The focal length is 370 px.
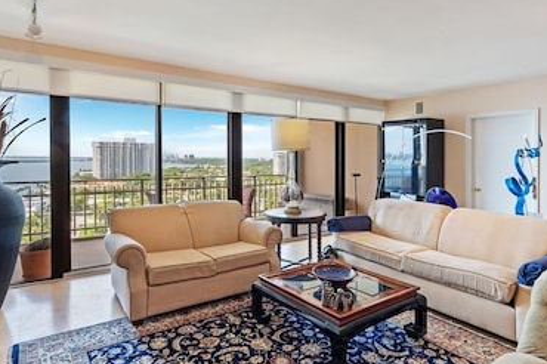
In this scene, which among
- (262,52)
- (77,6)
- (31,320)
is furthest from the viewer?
(262,52)

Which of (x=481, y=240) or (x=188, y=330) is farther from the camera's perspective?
(x=481, y=240)

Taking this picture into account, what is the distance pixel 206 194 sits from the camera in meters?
5.02

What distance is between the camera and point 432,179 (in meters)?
5.69

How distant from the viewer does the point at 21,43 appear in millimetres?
3089

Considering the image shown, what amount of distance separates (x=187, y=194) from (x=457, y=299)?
3.28 metres

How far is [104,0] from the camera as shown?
2.27 m

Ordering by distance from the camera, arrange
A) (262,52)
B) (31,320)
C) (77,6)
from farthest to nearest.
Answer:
(262,52) → (31,320) → (77,6)

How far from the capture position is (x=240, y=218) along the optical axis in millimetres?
3822

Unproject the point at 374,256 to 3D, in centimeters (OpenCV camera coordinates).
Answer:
(91, 66, 350)

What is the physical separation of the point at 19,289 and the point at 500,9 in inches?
179

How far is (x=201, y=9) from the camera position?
2.42 meters

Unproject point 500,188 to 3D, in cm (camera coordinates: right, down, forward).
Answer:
(317, 5, 534)

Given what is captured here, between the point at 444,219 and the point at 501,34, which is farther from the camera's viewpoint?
the point at 444,219

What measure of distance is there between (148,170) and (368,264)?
8.42 ft

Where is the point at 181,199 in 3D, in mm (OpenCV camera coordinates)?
(-1215, 194, 4774)

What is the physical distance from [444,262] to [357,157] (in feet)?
12.1

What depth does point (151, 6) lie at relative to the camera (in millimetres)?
2363

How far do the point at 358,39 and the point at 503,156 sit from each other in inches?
135

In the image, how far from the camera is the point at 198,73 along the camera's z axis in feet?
13.7

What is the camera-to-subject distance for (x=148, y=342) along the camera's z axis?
8.38ft

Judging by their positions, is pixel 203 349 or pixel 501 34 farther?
pixel 501 34

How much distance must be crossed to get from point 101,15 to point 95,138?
5.25ft
